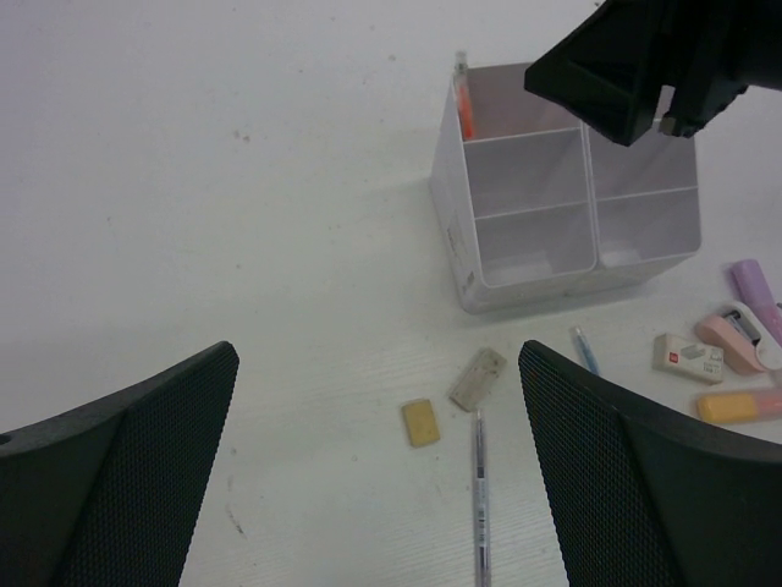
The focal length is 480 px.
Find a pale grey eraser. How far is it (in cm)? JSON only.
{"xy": [486, 366], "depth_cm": 39.3}
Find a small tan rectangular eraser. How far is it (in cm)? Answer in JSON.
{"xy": [419, 412], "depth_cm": 37.5}
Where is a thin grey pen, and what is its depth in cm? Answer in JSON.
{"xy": [479, 488], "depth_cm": 36.7}
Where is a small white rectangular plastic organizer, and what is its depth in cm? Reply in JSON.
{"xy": [552, 210], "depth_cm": 36.0}
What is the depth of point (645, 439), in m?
0.079
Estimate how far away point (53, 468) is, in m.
0.072
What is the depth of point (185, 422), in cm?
11.2
